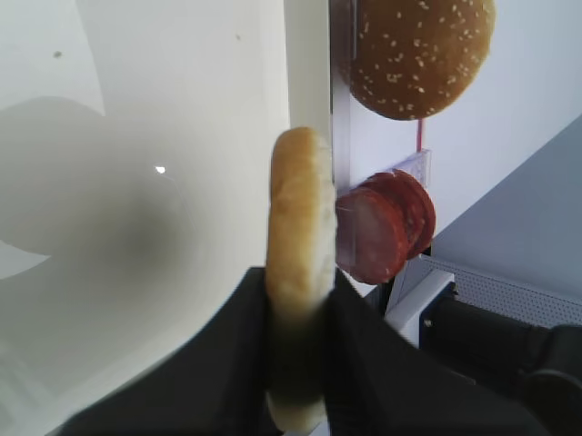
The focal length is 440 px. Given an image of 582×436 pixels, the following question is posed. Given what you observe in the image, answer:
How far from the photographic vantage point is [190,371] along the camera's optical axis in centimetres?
7.0

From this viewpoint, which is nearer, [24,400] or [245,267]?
[24,400]

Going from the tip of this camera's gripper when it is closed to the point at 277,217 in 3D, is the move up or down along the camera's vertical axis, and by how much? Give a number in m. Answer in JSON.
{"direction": "up", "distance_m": 0.023}

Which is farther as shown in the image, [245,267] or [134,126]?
[245,267]

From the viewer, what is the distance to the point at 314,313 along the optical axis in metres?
0.101

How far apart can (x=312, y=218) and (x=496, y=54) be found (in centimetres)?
53.3

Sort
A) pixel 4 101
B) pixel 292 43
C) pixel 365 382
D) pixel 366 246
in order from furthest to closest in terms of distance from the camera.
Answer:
pixel 366 246
pixel 292 43
pixel 4 101
pixel 365 382

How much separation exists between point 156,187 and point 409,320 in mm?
309

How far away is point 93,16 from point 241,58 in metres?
0.077

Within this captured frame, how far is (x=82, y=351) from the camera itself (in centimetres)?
19.0

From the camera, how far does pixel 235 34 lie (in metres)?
0.223

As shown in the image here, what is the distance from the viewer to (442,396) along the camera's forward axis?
0.198 ft

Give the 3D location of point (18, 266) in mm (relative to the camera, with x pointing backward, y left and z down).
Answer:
(-164, 100, 26)

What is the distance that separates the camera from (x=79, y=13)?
0.541 feet

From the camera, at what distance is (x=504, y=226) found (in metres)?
1.528

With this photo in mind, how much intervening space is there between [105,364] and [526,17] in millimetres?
659

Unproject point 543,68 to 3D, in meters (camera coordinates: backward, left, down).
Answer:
(-0.749, -0.418, -0.214)

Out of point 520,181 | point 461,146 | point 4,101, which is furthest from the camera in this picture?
point 520,181

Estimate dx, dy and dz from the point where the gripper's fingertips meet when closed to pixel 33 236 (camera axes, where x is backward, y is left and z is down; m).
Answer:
(-0.045, 0.097, -0.013)

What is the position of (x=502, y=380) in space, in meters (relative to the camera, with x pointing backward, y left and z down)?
(-0.393, -0.184, 0.160)

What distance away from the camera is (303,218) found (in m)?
0.102

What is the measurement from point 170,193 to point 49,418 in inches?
4.14

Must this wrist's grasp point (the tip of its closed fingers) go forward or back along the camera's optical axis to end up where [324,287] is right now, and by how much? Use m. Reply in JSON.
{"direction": "back", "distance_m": 0.020}

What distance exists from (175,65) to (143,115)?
28 millimetres

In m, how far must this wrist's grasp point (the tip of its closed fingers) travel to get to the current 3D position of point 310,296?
0.022

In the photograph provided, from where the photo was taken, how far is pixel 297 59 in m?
0.252
